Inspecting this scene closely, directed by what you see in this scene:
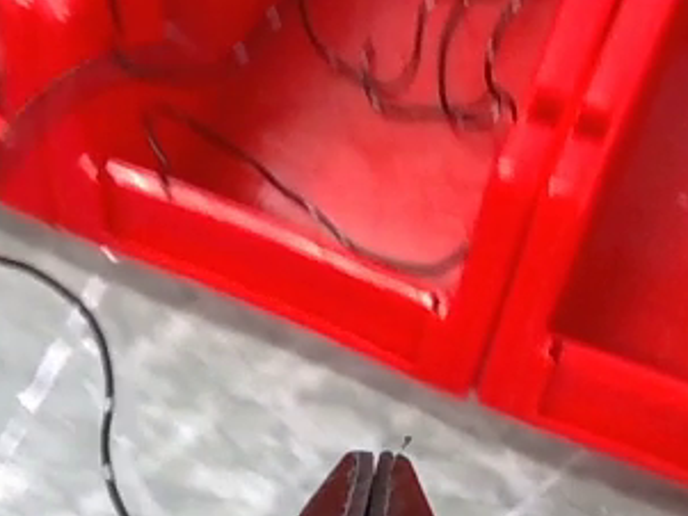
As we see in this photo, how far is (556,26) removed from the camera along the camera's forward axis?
189mm

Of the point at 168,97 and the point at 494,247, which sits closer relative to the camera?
the point at 494,247

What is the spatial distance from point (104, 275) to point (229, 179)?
0.158ft

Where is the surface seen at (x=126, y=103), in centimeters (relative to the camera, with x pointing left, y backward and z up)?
(5.6, -24.3, 3.9)

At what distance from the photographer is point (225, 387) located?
0.859 ft

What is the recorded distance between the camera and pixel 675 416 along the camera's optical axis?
195mm

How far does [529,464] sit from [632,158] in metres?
0.09

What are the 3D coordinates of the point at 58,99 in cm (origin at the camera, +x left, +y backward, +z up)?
(6.8, -22.5, 3.7)

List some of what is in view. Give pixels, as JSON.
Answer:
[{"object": "black cable", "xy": [108, 371]}]

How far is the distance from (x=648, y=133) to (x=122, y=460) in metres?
0.18

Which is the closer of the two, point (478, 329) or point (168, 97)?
point (478, 329)

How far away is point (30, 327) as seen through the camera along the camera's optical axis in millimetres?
278

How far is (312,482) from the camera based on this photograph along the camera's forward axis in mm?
249

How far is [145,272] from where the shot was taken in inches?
10.88

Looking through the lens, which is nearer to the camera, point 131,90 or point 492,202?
point 492,202

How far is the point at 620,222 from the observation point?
0.25 meters

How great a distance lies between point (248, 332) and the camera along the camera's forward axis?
0.870 ft

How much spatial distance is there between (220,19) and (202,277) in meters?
0.08
